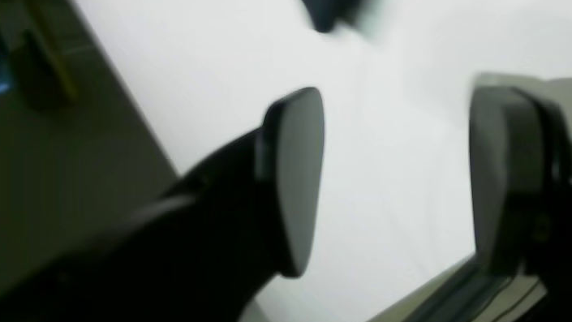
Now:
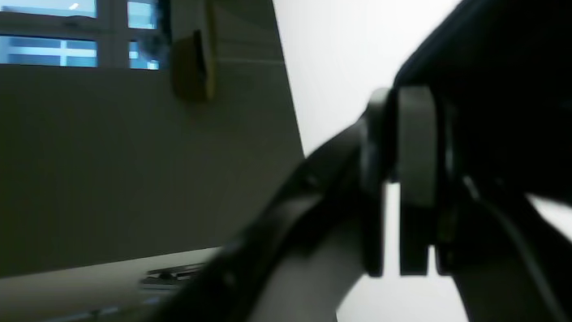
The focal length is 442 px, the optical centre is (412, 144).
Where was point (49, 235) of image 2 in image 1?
out of view
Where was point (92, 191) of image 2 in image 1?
out of view
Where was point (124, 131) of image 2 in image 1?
out of view
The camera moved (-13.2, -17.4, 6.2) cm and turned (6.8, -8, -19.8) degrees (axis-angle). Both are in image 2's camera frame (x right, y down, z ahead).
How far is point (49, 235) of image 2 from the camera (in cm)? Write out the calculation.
In image 1: out of view, so can't triangulate
Depth by eye ≈ 155.9 cm
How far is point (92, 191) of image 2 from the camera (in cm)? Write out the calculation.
In image 1: out of view, so can't triangulate
Depth by eye ≈ 165.4 cm
